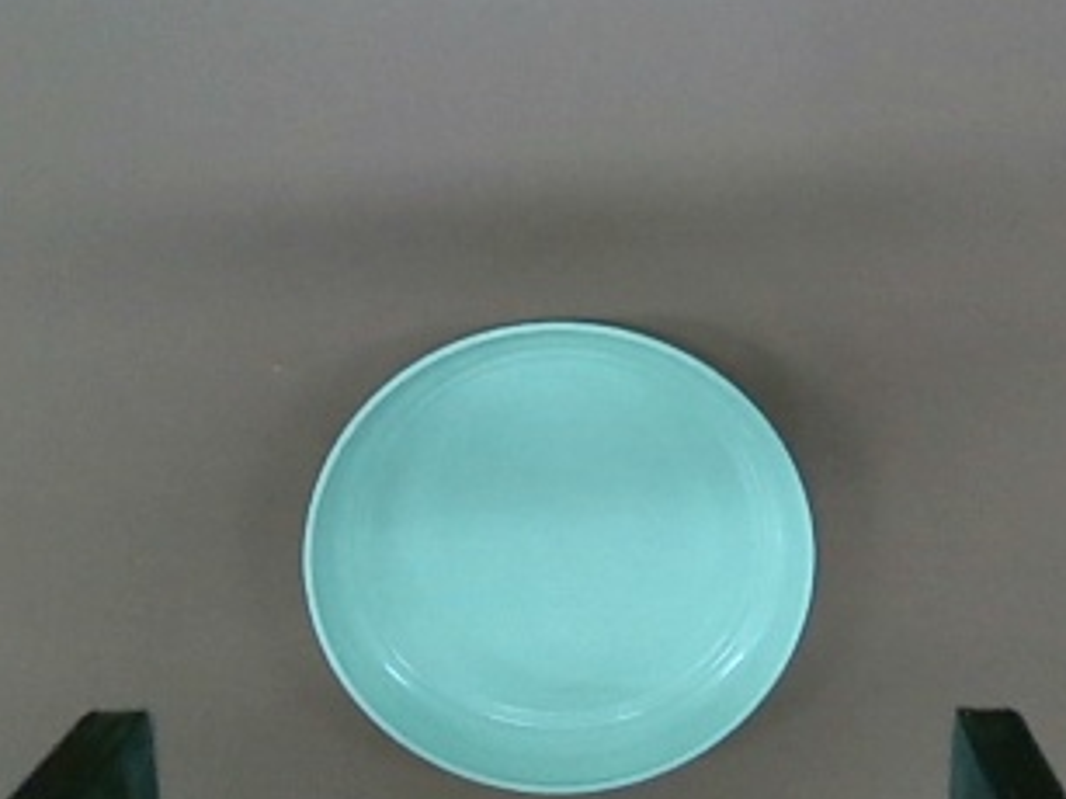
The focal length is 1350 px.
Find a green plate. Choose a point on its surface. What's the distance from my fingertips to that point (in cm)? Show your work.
Where the fingertips would meet: pixel (558, 739), depth: about 16.4 cm
Green plate: pixel (557, 526), depth: about 54.3 cm
Forward = object depth - fingertip depth = 54.3 - 16.4 = 37.9 cm
Right of the fingertips: about -2.4 cm
Down from the fingertips: about 5.7 cm
Straight-line distance = sqrt(forward^2 + right^2 + down^2) = sqrt(37.9^2 + (-2.4)^2 + 5.7^2) = 38.4 cm
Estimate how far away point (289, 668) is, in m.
0.556
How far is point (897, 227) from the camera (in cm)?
52.5
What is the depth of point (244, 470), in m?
0.538
